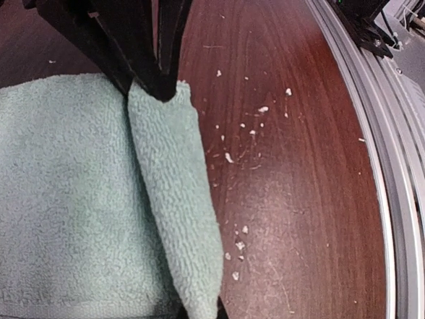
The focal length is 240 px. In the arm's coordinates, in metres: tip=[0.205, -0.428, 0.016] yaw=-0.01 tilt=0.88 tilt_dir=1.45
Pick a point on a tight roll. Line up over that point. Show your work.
Tight roll: pixel (179, 217)
Going straight down, the gripper lands at: (200, 305)
Error right in the image ≈ -0.011 m
Error up in the image ≈ 0.033 m
Image right, in the arm's axes = (cos(yaw), sin(yaw)) = (cos(-0.01), sin(-0.01)) = (1.000, -0.010)
Image up, in the arm's axes = (-sin(yaw), cos(yaw)) = (0.010, 1.000)
Move = error right × image right + error up × image up = -0.011 × (1.000, -0.010) + 0.033 × (0.010, 1.000) = (-0.011, 0.033) m
New position = tip + move = (0.205, -0.428) + (-0.011, 0.033) = (0.194, -0.395) m
Distance to move = √((-0.011)² + 0.033²) = 0.035 m
Lined up before moving (within 0.02 m)? 0.035 ≥ 0.02, so no
